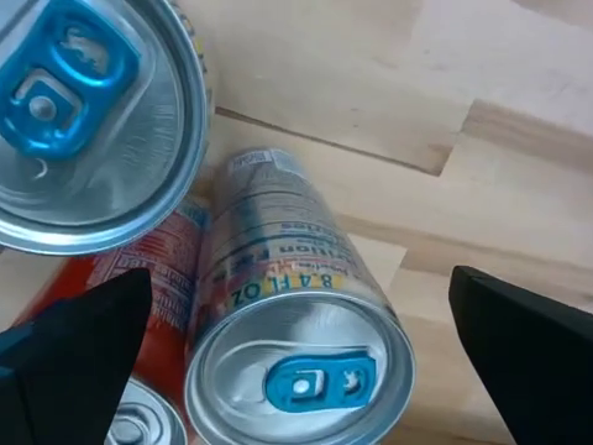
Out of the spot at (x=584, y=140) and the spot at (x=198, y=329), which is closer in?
spot at (x=198, y=329)
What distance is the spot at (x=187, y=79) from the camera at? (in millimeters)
64
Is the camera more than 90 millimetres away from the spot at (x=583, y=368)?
no
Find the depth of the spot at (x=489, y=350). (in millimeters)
93
